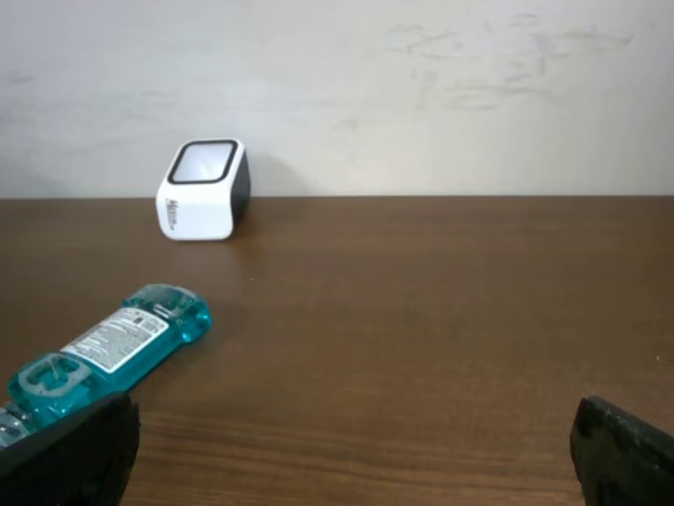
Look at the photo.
Operator: The blue bottle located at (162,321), left of the hand or right of it?
Robot: Left
Operator: How far forward is the blue bottle, measured from the fingertips along where the gripper points?
Robot: 22.8 centimeters
Operator: Am I, at my fingertips, closer than 50 centimeters to the white label? Yes or no?
Robot: Yes
